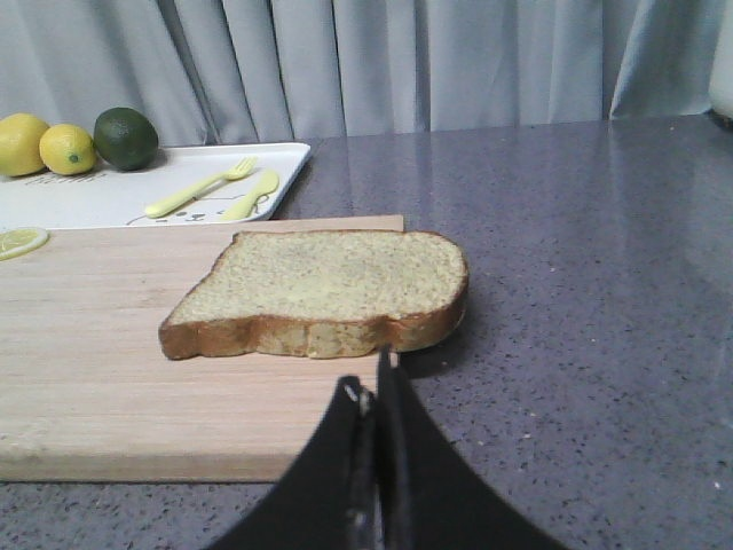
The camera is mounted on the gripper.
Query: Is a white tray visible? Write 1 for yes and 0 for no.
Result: 1
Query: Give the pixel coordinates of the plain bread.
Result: (325, 293)
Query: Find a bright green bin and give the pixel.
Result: I can't spot any bright green bin.
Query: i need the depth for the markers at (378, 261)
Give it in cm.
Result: I don't see any markers in this image.
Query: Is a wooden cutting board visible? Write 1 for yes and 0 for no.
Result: 1
